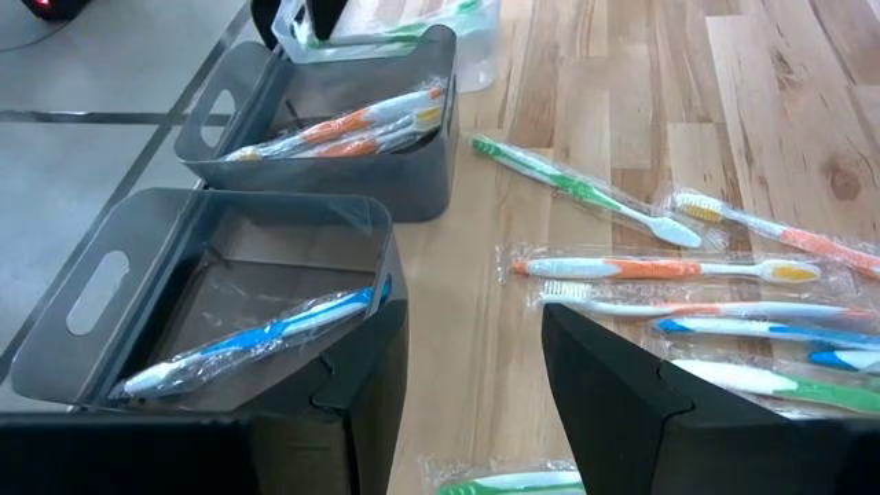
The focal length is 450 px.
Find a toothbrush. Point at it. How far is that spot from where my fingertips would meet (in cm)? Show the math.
Where the fingertips would meet: at (484, 329), depth ≈ 11.0 cm
Toothbrush: at (509, 156), depth ≈ 37.1 cm
Ahead = object depth - fingertip depth = 37.1 - 11.0 = 26.1 cm
Right of the fingertips ≈ 4.5 cm
Down from the fingertips ≈ -9.9 cm
Total distance = √(ahead² + right² + down²) = √(26.1² + 4.5² + (-9.9)²) = 28.3 cm
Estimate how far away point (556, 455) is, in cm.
25.2
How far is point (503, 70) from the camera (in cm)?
43.9
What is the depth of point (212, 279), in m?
0.356
